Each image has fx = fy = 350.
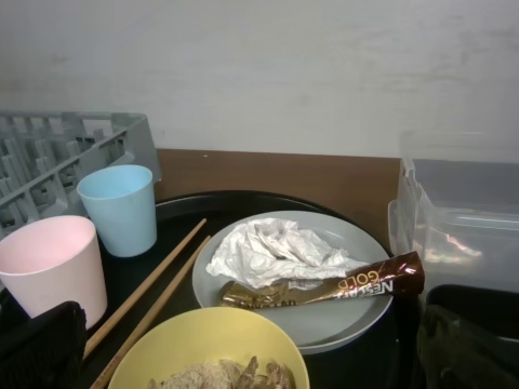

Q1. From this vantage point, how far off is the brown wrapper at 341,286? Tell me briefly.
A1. Roughly 28.2 cm from the viewpoint.

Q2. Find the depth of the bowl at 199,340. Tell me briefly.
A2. About 25.3 cm.

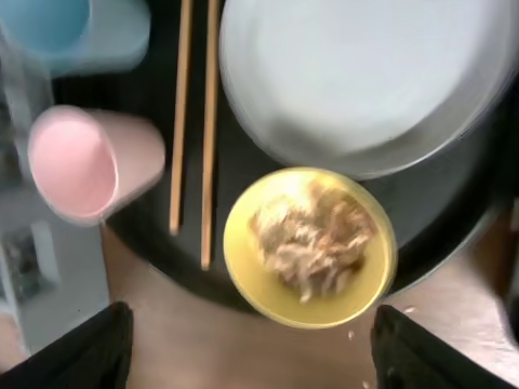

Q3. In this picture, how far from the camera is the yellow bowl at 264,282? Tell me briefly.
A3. Its depth is about 26.7 cm.

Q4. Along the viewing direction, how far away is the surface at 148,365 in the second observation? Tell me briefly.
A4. Roughly 38.2 cm from the viewpoint.

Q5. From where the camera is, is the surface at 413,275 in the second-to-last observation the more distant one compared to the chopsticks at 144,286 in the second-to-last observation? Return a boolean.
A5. False

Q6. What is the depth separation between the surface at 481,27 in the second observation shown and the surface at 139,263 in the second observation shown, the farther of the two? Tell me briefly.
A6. About 12.6 cm.

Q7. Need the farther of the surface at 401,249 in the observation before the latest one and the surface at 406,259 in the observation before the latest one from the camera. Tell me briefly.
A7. I think the surface at 401,249 in the observation before the latest one.

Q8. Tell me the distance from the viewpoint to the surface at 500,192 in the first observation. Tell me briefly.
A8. The camera is 42.1 cm from the surface at 500,192 in the first observation.

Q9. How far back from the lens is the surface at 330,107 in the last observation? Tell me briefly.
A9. Depth: 25.8 cm.

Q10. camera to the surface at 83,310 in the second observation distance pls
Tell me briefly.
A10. 33.3 cm, roughly.

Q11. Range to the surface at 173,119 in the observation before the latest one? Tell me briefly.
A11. That's 64.3 cm.

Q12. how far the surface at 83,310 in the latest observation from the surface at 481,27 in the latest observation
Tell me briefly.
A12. Straight line: 39.3 cm.

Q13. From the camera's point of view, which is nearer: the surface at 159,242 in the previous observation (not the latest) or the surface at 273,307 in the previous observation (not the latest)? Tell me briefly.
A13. The closer one is the surface at 273,307 in the previous observation (not the latest).

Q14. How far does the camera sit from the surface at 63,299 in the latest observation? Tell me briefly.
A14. 31.1 cm.

